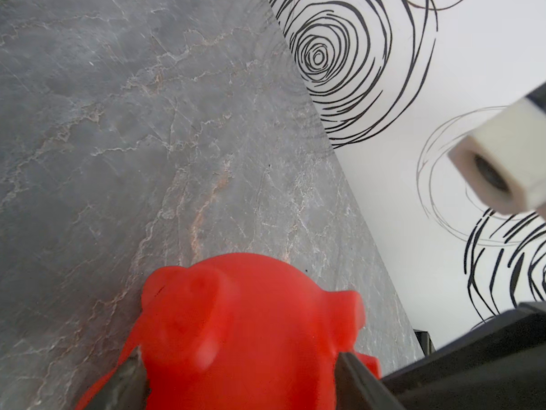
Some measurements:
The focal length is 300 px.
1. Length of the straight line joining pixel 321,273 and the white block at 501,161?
around 9.9in
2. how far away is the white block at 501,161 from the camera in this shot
around 4.3in
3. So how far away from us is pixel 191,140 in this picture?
around 9.1in
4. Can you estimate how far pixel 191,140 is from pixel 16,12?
around 4.9in
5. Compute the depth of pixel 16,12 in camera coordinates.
around 5.7in
